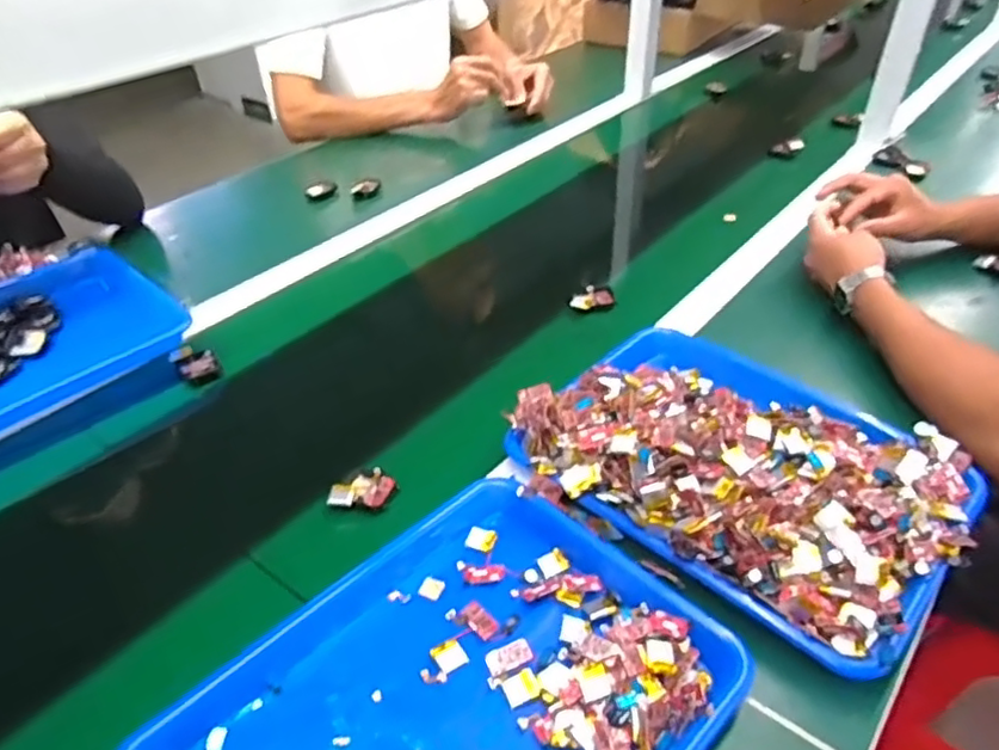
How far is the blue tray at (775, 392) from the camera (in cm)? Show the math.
Opposite edges: (506, 432), (912, 646)
True size ≈ 37.7 cm
Size in the image = sqrt((912 - 506)^2 + (646 - 432)^2) = 459 px
Focal length ≈ 700 px
Depth = focal length * true size / size in the image = 700 * 37.7 / 459 = 57.5 cm
